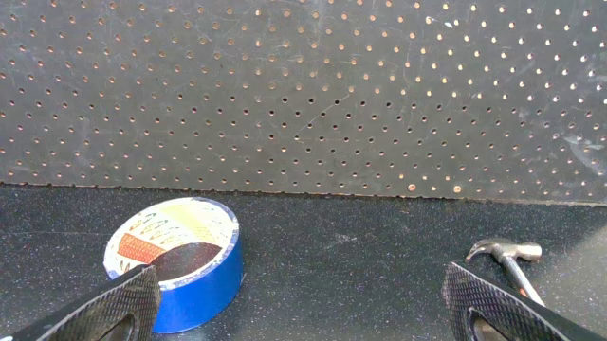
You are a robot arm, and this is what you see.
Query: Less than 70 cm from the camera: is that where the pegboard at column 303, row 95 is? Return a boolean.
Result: True
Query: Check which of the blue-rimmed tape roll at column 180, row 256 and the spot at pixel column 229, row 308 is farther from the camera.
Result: The blue-rimmed tape roll at column 180, row 256.
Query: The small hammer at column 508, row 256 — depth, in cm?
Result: 26.6 cm.
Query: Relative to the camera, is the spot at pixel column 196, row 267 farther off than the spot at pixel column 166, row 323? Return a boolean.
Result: True
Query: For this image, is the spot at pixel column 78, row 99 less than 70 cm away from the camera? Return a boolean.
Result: True
